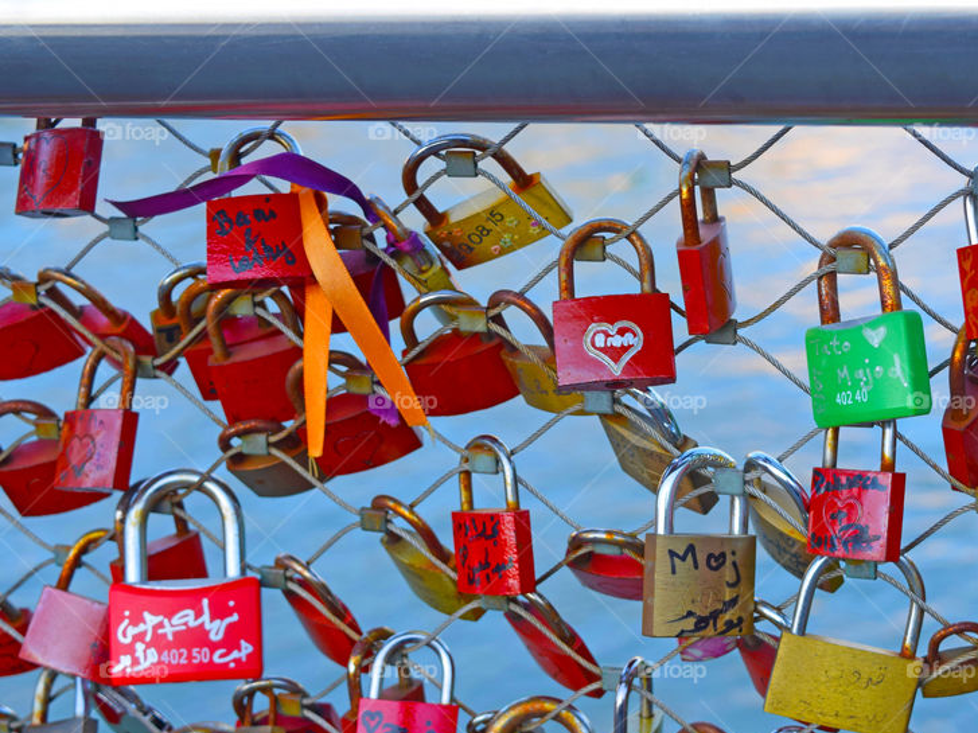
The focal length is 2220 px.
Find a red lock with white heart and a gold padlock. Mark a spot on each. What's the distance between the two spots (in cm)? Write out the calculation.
Red lock with white heart: at (611, 324), depth ~ 73.0 cm
Gold padlock: at (846, 670), depth ~ 73.1 cm
Gap in the image plane ~ 13.8 cm
Depth gap = 73.1 - 73.0 = 0.1 cm
Straight-line distance = sqrt(gap in the image plane**2 + depth gap**2) = sqrt(13.8**2 + 0.1**2) = 13.8 cm
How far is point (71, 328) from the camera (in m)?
0.879
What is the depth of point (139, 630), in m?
0.768
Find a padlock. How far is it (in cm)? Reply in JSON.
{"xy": [182, 607], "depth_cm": 76.7}
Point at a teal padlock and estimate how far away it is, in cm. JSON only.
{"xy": [865, 344], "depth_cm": 69.2}
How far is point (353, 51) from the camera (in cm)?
51.2
